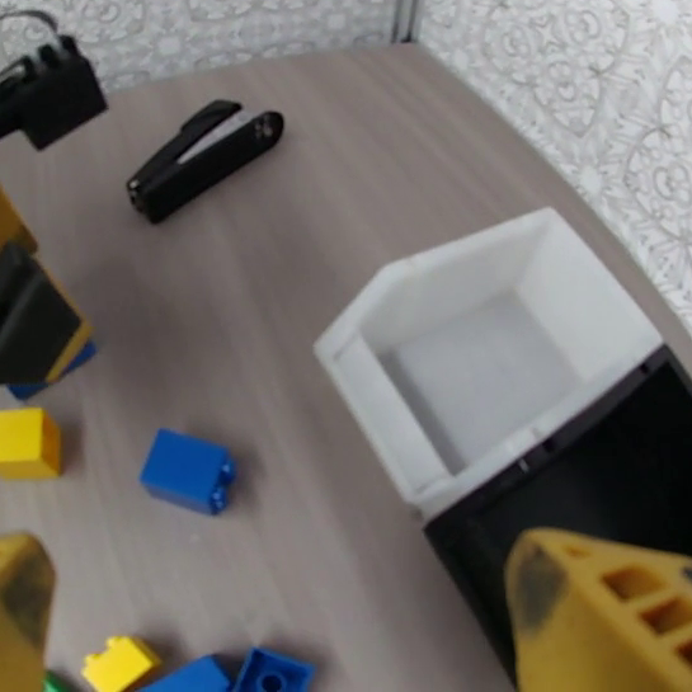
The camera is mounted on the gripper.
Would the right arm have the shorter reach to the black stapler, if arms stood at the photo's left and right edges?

no

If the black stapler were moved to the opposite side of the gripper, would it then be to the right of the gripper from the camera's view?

yes

